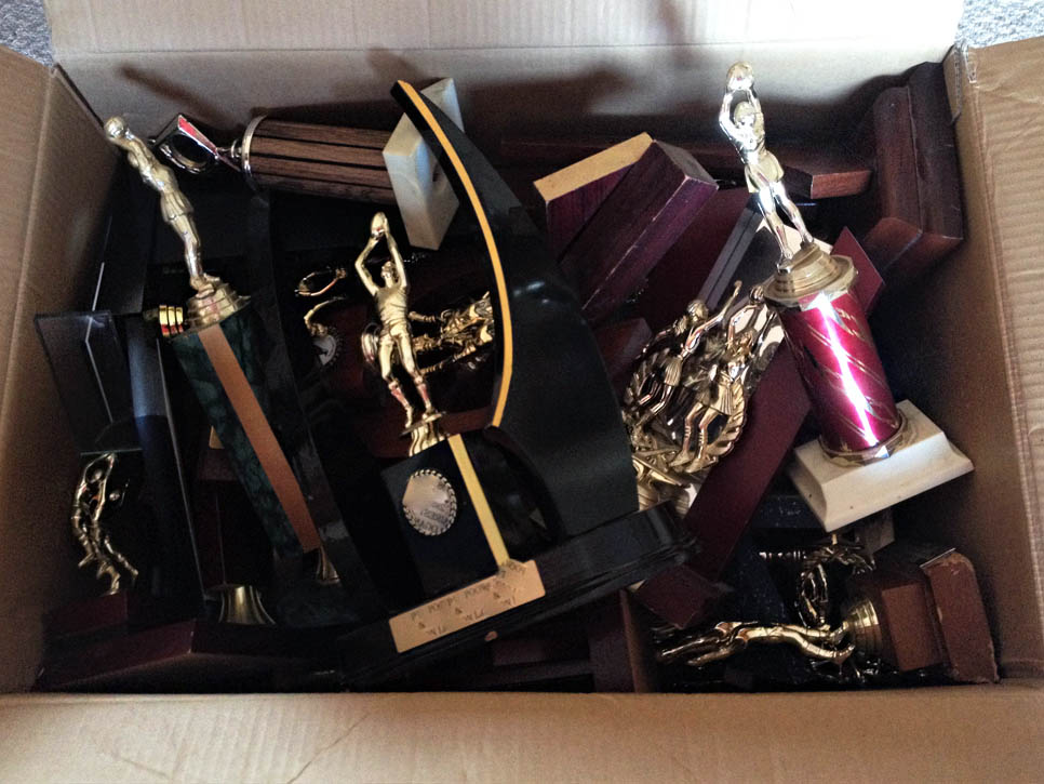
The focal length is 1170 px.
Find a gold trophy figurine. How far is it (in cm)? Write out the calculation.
Position in the image: (395, 322)
Edge pixels: (373, 218), (416, 426)
Apparent size = √((416 − 373)² + (426 − 218)²) = 212 px
Physical size ≈ 12.4 cm
Depth = focal length × physical size ÷ apparent size = 1170 × 12.4 ÷ 212 = 68.4 cm
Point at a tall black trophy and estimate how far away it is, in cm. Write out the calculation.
Position in the image: (508, 463)
Edge pixels: (422, 95), (512, 627)
Apparent size = √((512 − 422)² + (627 − 95)²) = 540 px
Physical size ≈ 30.0 cm
Depth = focal length × physical size ÷ apparent size = 1170 × 30.0 ÷ 540 = 65.0 cm
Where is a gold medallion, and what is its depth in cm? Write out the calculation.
Position in the image: (429, 502)
Edge pixels: (422, 468), (437, 535)
Apparent size = √((437 − 422)² + (535 − 468)²) = 69 px
Physical size ≈ 3.8 cm
Depth = focal length × physical size ÷ apparent size = 1170 × 3.8 ÷ 69 = 64.4 cm
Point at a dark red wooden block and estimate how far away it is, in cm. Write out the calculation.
Position in the image: (636, 228)
Edge pixels: (581, 308), (690, 155)
Apparent size = √((690 − 581)² + (308 − 155)²) = 188 px
Physical size ≈ 11.6 cm
Depth = focal length × physical size ÷ apparent size = 1170 × 11.6 ÷ 188 = 72.2 cm
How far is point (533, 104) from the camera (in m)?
0.791
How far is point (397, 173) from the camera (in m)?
0.739
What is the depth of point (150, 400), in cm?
72.8
